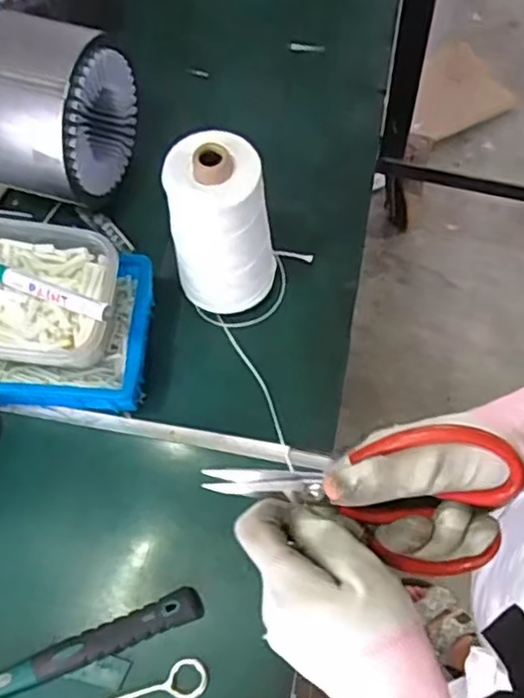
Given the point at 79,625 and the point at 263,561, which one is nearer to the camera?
the point at 263,561

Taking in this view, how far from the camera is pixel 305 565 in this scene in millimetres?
310

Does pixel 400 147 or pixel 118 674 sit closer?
pixel 118 674

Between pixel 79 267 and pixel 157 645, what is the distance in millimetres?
333

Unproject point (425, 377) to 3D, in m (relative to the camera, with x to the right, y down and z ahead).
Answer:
(0.347, 0.063, 1.380)

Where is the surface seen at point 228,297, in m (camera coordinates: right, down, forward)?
(-0.031, -0.048, 0.637)

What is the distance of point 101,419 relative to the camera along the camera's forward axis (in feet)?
2.068

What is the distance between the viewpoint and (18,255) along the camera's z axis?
578mm

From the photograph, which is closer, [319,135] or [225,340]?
[225,340]

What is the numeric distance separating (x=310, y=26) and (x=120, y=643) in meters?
0.693

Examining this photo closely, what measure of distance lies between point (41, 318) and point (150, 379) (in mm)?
124

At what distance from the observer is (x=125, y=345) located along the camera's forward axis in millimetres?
611

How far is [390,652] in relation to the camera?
288mm

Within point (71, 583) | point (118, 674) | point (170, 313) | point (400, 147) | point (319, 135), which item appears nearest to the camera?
point (118, 674)

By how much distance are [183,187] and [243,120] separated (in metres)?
0.237

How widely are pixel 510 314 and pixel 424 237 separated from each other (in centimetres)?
25.8

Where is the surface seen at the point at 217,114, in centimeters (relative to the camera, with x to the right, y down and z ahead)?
(-4.8, -25.3, 74.8)

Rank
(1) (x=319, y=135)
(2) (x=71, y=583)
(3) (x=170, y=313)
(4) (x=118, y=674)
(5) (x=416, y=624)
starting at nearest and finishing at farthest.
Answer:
(5) (x=416, y=624) < (4) (x=118, y=674) < (2) (x=71, y=583) < (3) (x=170, y=313) < (1) (x=319, y=135)

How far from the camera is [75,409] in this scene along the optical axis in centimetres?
63.4

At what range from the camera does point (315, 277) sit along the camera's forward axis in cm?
67.1

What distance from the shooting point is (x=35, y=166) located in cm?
61.7

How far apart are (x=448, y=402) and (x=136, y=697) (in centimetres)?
99.0

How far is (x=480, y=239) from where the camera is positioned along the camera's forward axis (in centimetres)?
149.6
